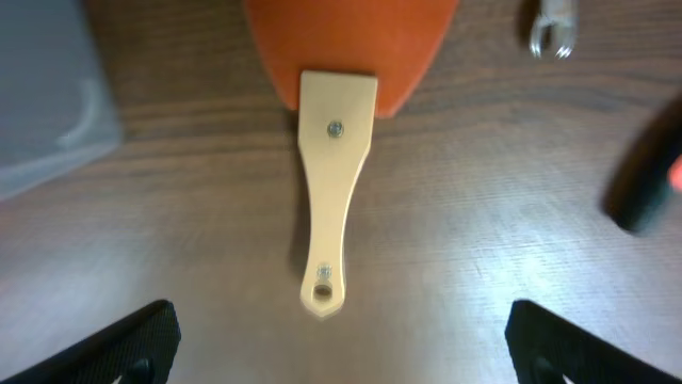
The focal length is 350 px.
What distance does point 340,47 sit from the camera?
0.503ft

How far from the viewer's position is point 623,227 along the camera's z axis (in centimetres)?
17.4

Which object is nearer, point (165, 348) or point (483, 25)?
point (165, 348)

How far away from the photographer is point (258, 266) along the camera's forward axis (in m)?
0.205

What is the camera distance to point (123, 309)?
0.222m

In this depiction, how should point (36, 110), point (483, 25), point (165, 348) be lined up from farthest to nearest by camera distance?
1. point (36, 110)
2. point (483, 25)
3. point (165, 348)

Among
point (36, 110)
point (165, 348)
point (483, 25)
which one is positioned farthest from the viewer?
point (36, 110)

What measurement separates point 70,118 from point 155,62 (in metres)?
0.059

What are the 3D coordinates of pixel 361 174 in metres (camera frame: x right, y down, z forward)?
(0.013, -0.009, 0.182)

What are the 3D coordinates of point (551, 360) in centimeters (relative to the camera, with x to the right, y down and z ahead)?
(4.7, 3.7, 7.5)

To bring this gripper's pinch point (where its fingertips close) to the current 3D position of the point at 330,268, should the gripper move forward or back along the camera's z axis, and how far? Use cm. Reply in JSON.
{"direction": "forward", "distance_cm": 9.0}

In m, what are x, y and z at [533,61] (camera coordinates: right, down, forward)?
(0.091, -0.060, 0.159)

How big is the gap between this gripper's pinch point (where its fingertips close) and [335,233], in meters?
0.084

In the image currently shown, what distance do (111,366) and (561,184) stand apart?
198mm

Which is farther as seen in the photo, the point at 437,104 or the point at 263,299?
the point at 263,299

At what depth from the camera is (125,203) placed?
0.197m

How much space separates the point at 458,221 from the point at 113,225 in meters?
0.198

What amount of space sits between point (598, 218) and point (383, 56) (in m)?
0.143

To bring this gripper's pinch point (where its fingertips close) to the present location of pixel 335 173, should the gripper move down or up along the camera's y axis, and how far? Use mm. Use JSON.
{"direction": "up", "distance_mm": 43}

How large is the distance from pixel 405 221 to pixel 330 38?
0.327 feet

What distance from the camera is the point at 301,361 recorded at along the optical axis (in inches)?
8.92

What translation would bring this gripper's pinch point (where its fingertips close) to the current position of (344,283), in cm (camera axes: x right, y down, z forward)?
(0.4, 1.8, 10.3)

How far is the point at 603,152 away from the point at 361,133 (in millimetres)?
122

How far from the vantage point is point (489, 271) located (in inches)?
7.72

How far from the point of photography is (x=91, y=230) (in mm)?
204

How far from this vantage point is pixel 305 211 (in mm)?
191

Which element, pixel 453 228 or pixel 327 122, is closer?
pixel 327 122
